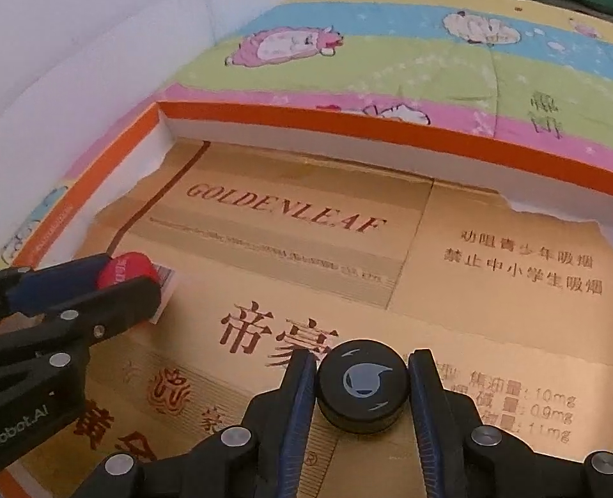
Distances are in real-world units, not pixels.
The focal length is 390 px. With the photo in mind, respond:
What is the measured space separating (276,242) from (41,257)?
0.138m

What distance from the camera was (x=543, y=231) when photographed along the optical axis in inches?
6.36

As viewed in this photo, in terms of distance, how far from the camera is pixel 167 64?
1.206 feet

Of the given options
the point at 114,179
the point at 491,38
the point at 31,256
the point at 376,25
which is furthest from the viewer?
the point at 376,25

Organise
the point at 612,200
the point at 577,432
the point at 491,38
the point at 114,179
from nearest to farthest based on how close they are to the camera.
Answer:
the point at 577,432
the point at 612,200
the point at 114,179
the point at 491,38

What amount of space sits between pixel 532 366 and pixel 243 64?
0.339 metres

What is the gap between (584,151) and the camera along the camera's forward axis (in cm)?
19.9

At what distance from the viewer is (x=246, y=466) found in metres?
0.071

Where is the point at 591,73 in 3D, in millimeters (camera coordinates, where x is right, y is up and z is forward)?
(254, 167, 266)

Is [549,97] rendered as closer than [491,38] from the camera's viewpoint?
Yes

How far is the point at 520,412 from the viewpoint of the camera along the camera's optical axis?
114mm

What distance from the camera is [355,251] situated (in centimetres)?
17.3

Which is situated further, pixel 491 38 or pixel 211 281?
pixel 491 38

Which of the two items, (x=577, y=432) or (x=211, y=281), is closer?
(x=577, y=432)

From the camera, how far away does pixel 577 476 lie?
0.055 m

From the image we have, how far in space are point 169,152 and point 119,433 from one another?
18.4cm

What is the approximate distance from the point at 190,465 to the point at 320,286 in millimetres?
103

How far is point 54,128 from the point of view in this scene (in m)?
0.275

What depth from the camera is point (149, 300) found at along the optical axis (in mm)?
158

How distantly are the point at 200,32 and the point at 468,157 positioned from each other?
36.3cm

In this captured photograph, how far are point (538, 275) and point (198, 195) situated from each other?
0.590 feet

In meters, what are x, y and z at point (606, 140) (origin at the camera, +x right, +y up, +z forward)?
(0.200, 0.077, 0.204)

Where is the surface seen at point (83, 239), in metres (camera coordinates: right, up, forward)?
(-0.134, 0.006, 0.209)
